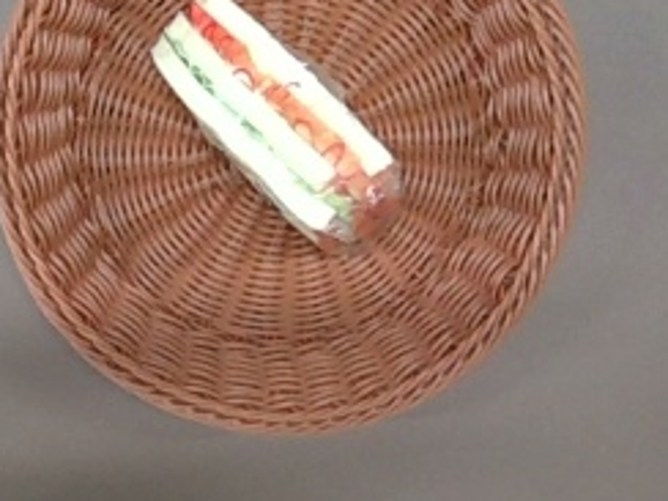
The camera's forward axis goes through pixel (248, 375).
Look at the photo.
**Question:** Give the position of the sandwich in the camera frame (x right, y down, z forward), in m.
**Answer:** 0.012, -0.116, 0.476

